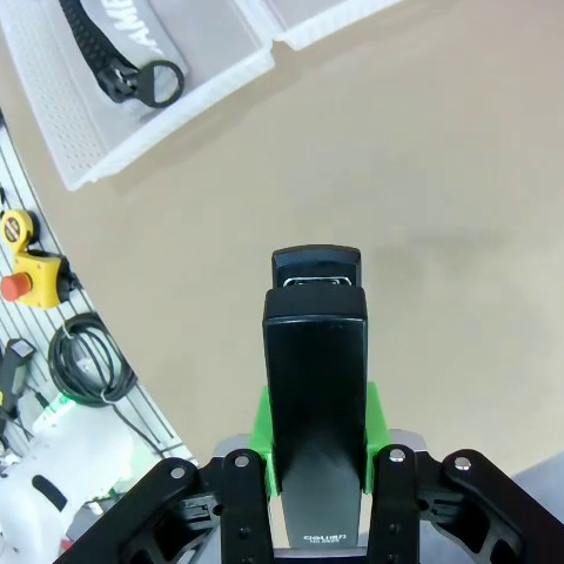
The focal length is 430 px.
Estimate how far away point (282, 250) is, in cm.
14.5
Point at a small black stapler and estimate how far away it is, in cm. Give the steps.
Location: (314, 389)
Opposite edges: (270, 397), (367, 396)
Size in pixels = √((367 − 270)² + (397 − 396)²) = 97 px
True size ≈ 2.5 cm
Distance from the camera = focal length × true size ÷ size in pixels = 430 × 2.5 ÷ 97 = 11.1 cm
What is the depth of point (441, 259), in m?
0.379
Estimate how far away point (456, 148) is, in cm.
35.1
